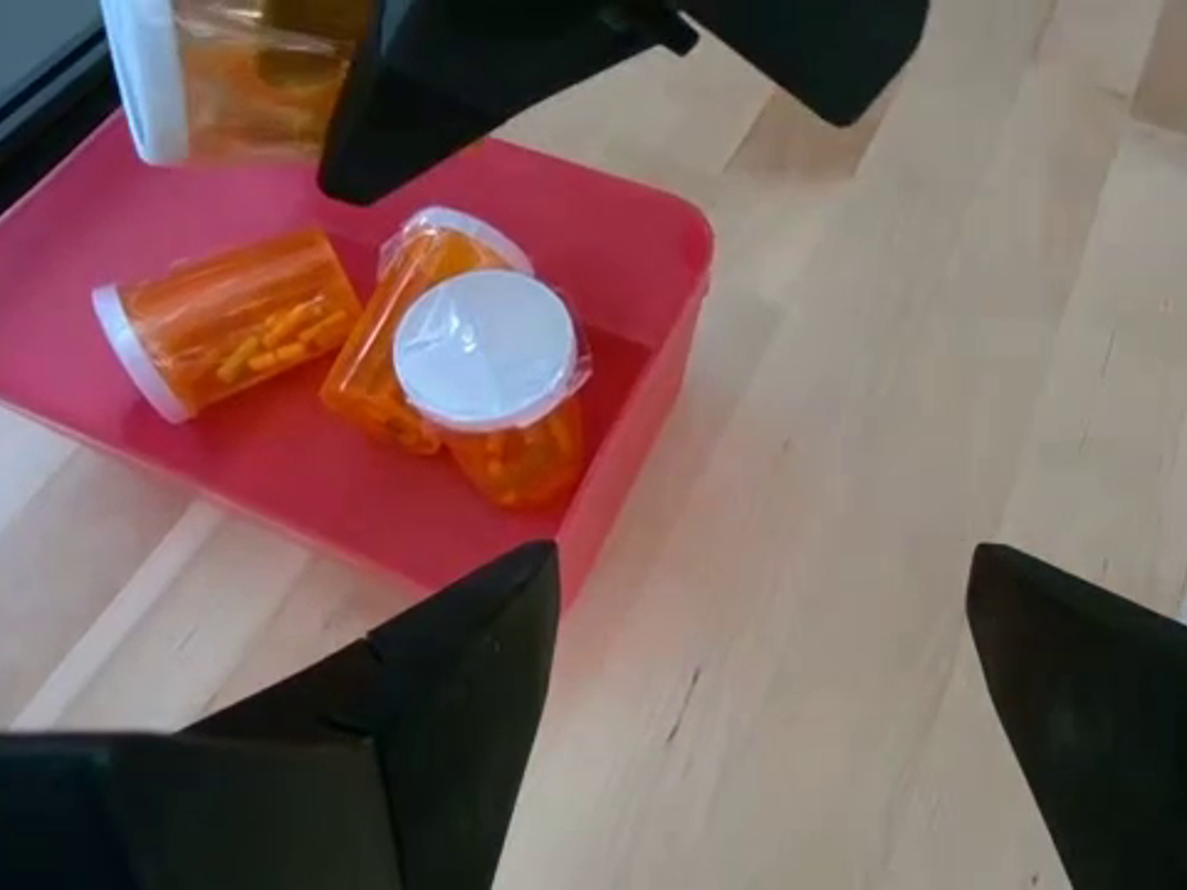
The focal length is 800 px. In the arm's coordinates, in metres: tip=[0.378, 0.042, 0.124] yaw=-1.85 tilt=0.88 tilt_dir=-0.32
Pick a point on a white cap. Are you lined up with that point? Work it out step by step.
White cap: at (488, 342)
Going straight down, the gripper lands at: (705, 759)
Error right in the image: about -0.058 m
Error up in the image: about 0.086 m
Image right, in the arm's axes = (cos(yaw), sin(yaw)) = (cos(-1.85), sin(-1.85)) = (-0.276, -0.961)
Image up, in the arm's axes = (-sin(yaw), cos(yaw)) = (0.961, -0.276)
Move = error right * image right + error up * image up = -0.058 * (-0.276, -0.961) + 0.086 * (0.961, -0.276) = (0.099, 0.032) m
Target = tip + move = (0.378, 0.042) + (0.099, 0.032) = (0.477, 0.074) m
Distance to move = sqrt(0.099^2 + 0.032^2) = 0.104 m
Lined up (within 0.02 m)? 0.104 >= 0.02, so no
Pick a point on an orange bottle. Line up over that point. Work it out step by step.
Orange bottle: at (251, 310)
Going straight down, the gripper lands at: (705, 759)
Error right in the image: about -0.141 m
Error up in the image: about 0.122 m
Image right, in the arm's axes = (cos(yaw), sin(yaw)) = (cos(-1.85), sin(-1.85)) = (-0.276, -0.961)
Image up, in the arm's axes = (-sin(yaw), cos(yaw)) = (0.961, -0.276)
Move = error right * image right + error up * image up = -0.141 * (-0.276, -0.961) + 0.122 * (0.961, -0.276) = (0.156, 0.102) m
Target = tip + move = (0.378, 0.042) + (0.156, 0.102) = (0.534, 0.144) m
Distance to move = sqrt(0.156^2 + 0.102^2) = 0.186 m
Lined up before the move (within 0.02 m)? 0.186 >= 0.02, so no
